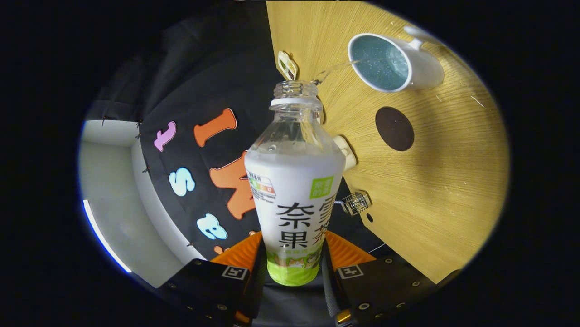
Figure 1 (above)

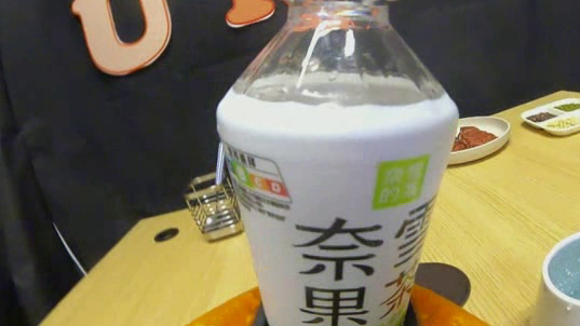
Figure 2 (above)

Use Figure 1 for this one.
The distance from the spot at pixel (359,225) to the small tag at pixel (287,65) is 99.1 cm.
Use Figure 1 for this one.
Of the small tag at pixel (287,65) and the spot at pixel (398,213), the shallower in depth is the spot at pixel (398,213).
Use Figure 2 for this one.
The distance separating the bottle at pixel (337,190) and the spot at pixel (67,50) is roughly 94.4 cm.
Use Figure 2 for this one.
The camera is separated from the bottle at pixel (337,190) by 7.0 cm.
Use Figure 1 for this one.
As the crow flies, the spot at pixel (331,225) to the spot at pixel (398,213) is 51.2 cm.
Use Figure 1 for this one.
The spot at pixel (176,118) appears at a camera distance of 71.2 cm.
